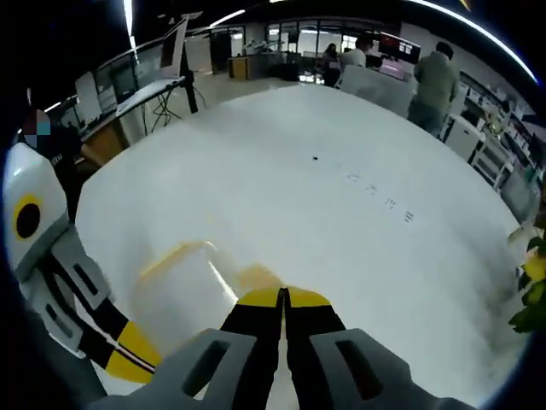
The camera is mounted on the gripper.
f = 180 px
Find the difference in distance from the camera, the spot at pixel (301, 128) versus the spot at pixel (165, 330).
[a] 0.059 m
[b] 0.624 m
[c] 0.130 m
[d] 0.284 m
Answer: d
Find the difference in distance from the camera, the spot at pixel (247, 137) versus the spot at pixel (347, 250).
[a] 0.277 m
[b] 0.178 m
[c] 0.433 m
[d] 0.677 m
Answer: b
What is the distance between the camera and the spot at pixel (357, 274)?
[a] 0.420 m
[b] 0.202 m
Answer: b
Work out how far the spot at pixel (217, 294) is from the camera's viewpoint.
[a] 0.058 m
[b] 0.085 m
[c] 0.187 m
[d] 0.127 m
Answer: c
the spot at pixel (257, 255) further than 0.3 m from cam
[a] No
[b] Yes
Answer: a
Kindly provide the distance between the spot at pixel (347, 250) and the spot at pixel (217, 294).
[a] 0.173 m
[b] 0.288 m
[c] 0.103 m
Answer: a
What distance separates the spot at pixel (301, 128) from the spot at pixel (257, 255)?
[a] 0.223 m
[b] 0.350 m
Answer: b
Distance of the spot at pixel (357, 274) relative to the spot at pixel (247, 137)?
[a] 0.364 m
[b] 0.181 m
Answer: a
